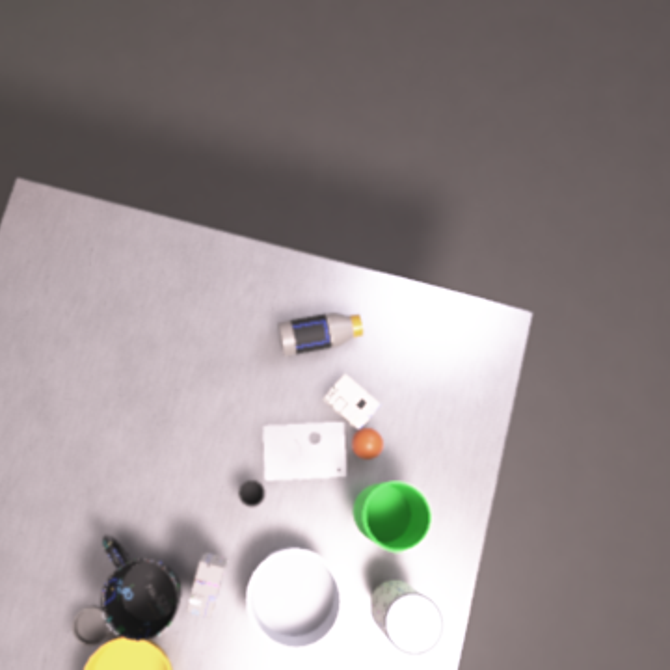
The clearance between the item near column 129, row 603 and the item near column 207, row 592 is 0.4 inches.
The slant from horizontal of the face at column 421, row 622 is 0 deg.
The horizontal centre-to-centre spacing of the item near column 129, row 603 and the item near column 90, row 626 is 3.2 inches.
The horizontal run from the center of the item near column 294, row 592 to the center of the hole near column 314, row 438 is 7.6 inches.
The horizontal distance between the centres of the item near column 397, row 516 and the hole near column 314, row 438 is 5.0 inches.
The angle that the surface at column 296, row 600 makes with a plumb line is 90 deg.
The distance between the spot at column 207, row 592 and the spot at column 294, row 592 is 6.1 inches.
